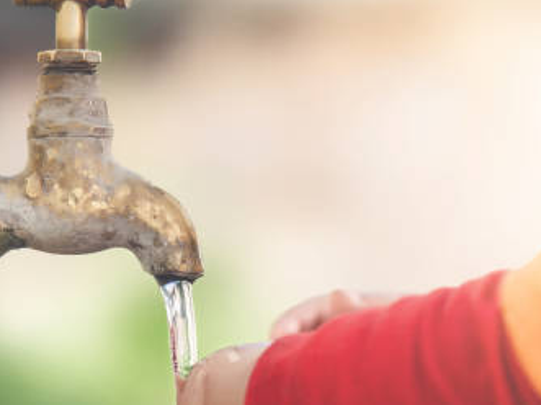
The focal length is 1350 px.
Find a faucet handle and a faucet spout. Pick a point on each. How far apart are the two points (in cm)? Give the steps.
Faucet handle: at (71, 0), depth ≈ 37.7 cm
Faucet spout: at (90, 186), depth ≈ 38.4 cm
Gap in the image plane ≈ 5.2 cm
Depth gap = 38.4 - 37.7 = 0.7 cm
Total distance = √(gap in the image plane² + depth gap²) = √(5.2² + 0.7²) = 5.2 cm
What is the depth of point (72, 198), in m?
0.384
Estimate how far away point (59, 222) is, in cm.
38.5
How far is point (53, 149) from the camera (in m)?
0.384
